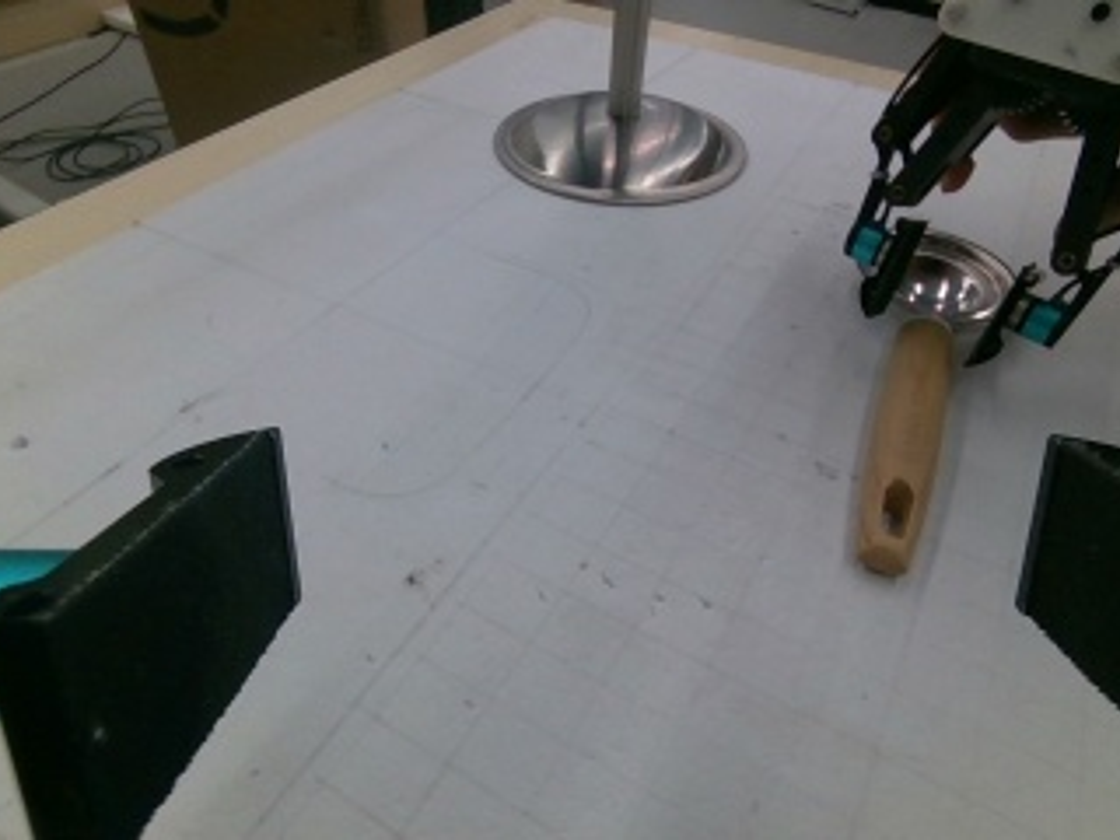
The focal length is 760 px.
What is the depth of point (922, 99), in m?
0.28
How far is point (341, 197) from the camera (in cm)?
39.5
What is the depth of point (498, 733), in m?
0.20
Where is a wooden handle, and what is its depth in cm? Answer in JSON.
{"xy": [904, 453], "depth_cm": 25.5}
